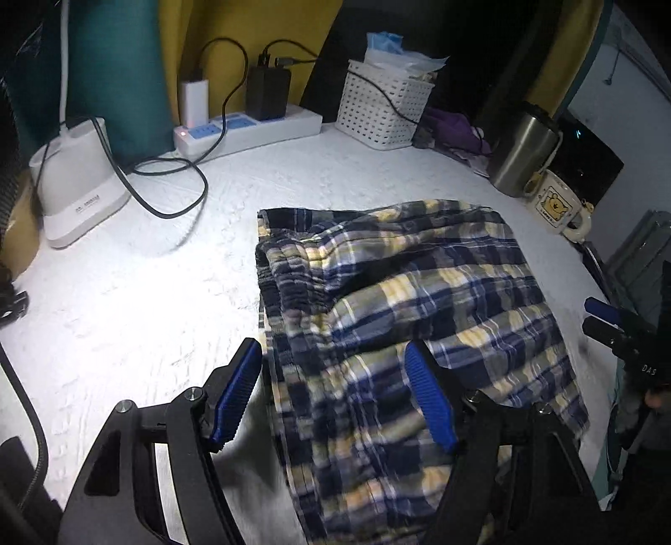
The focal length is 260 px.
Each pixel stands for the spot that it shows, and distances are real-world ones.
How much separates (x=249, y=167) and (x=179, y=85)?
0.134 metres

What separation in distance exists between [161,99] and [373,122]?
256mm

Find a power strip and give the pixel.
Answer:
(252,130)

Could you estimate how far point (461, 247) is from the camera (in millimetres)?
168

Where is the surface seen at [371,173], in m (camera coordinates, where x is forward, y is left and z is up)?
(0.269, -0.044, 0.117)

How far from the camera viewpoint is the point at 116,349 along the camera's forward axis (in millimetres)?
102

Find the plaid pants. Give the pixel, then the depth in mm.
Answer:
[420,302], 125 mm

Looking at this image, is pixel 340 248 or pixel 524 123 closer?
pixel 340 248

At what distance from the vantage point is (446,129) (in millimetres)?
357

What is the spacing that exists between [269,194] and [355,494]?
21.9 cm

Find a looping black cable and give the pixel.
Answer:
(176, 197)

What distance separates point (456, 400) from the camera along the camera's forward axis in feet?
0.229

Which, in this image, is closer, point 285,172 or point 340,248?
point 340,248

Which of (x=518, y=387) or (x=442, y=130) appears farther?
(x=442, y=130)

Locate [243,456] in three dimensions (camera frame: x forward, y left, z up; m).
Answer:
(0.092, 0.041, -0.081)

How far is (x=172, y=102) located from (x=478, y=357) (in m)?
0.344

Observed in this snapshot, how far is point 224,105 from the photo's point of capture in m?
0.215

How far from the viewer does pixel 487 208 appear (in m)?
0.207

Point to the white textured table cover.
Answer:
(126, 294)

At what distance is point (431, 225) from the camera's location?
15.9 cm

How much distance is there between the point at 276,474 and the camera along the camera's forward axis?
90 millimetres

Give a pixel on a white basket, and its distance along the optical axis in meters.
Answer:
(386, 105), 0.262 meters
